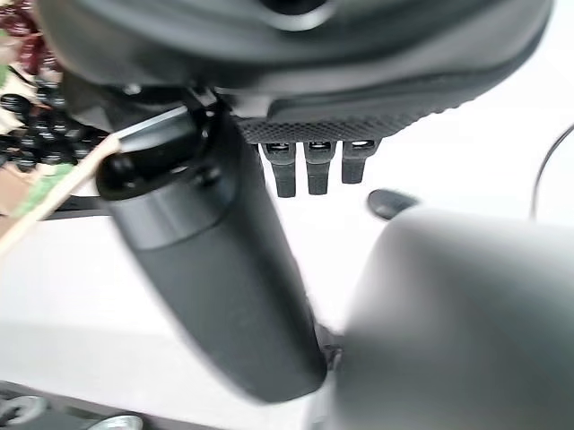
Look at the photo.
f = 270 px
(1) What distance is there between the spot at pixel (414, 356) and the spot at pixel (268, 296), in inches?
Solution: 3 in
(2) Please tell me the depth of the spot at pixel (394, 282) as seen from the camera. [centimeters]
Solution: 15 cm
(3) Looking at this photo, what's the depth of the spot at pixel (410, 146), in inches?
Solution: 21 in
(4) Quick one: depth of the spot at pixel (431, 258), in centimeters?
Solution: 15 cm
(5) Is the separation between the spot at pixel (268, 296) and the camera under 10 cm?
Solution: yes
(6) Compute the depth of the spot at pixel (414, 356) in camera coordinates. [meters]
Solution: 0.11 m
